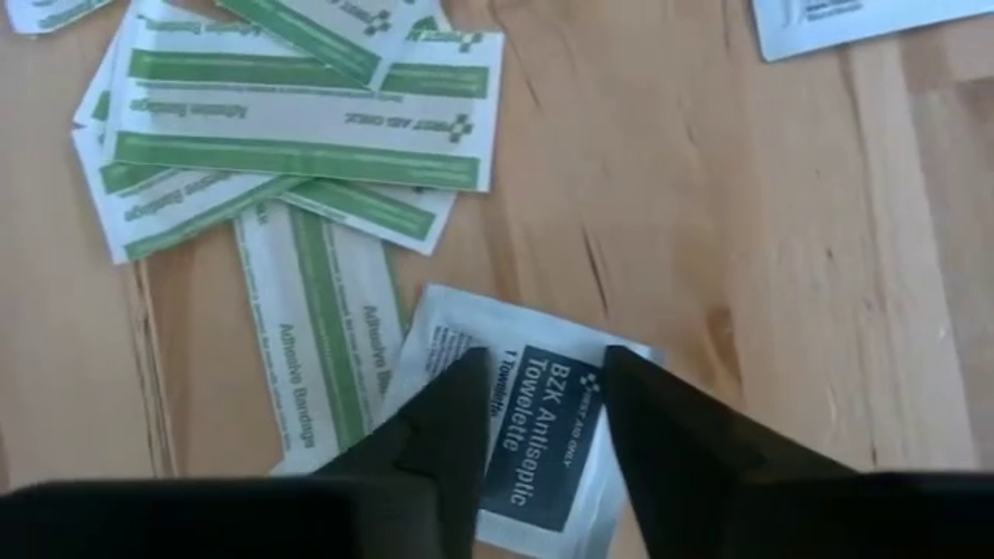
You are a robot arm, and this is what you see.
If the gripper drifted off the white towelette packet at (535, 420) and ended up over the fanned green-and-white strips at (295, 115), which way did it drift, left or right?
Left
If y increases upward from the bottom of the image, is the y of the fanned green-and-white strips at (295, 115) minus the y of the green strip at (319, 303) negative or positive?
Positive
Suppose the left side of the image were blacked out. Would the fanned green-and-white strips at (295, 115) be hidden?
Yes
If the white towelette packet at (535, 420) were nudged slightly to the left in the image, would the gap between it and the green strip at (319, 303) in the photo shrink?
Yes
